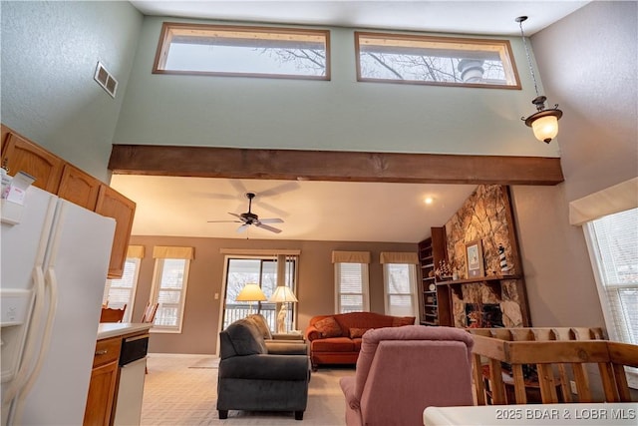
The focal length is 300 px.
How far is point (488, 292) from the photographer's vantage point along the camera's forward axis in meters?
4.47

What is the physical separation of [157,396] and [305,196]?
352cm

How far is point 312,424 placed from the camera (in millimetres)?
3033

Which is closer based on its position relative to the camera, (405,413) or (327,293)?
(405,413)

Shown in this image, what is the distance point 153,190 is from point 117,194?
1983mm

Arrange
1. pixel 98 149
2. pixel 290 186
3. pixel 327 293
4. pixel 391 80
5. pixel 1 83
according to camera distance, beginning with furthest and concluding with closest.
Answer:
pixel 327 293 > pixel 290 186 > pixel 391 80 > pixel 98 149 > pixel 1 83

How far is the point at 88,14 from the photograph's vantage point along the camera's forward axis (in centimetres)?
273

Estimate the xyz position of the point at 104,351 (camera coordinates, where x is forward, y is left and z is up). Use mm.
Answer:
(2061, 1495, -964)

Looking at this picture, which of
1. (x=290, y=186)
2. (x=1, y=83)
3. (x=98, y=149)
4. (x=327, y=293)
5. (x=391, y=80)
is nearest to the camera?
(x=1, y=83)

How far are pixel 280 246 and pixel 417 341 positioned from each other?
515 centimetres

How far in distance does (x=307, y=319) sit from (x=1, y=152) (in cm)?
579

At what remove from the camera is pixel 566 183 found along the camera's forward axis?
10.4ft

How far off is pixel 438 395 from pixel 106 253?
2.43m

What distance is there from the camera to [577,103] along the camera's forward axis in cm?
309

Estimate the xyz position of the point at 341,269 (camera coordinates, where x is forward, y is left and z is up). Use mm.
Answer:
(6938, -525, -1331)

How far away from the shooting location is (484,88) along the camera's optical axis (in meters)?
3.62

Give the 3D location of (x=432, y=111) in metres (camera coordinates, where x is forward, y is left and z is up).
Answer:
(3.48, -1.33, 1.20)

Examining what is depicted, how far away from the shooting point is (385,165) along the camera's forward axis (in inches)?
127

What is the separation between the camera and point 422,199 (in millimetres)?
5477

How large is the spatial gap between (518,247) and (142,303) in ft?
23.6

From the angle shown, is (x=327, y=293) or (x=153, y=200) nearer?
(x=153, y=200)

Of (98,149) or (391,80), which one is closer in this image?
(98,149)

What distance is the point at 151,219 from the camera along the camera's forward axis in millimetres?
6141
